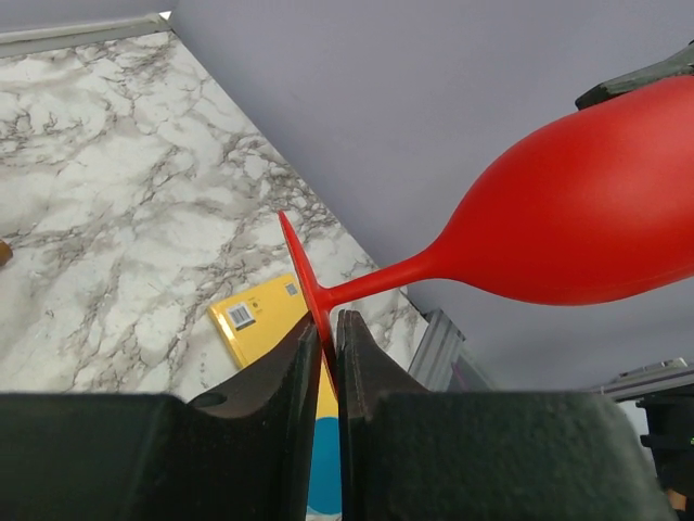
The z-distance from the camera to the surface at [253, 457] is 5.0 cm.
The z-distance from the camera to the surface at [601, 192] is 14.3 cm.
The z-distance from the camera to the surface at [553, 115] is 59.1 cm.
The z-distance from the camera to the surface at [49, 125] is 51.5 cm.
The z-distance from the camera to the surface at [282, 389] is 8.0 cm.
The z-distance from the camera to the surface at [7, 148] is 47.3 cm.
